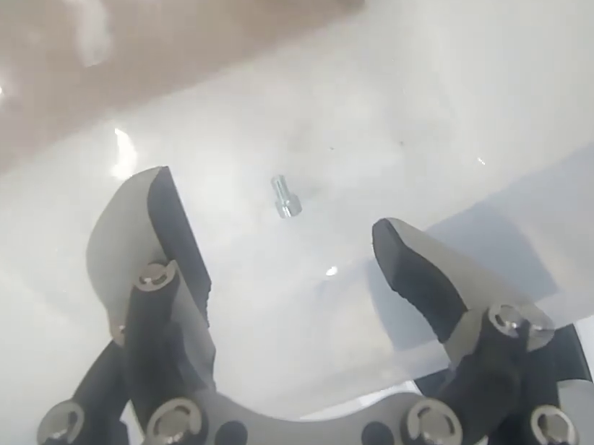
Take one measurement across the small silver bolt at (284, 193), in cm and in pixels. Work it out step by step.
Physical size ~ 2.4 cm
Edges: (279, 175), (291, 217)
Size in the image = sqrt((291 - 279)**2 + (217 - 175)**2) = 44 px
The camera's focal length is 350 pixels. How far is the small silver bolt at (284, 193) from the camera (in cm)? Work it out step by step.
Distance = focal length * physical size / size in the image = 350 * 2.4 / 44 = 19.1 cm
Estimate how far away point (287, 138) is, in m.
0.17
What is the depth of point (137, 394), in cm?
6.8
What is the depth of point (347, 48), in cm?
15.4
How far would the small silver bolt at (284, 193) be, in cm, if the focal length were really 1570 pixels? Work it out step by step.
Distance = focal length * physical size / size in the image = 1570 * 2.4 / 44 = 85.6 cm
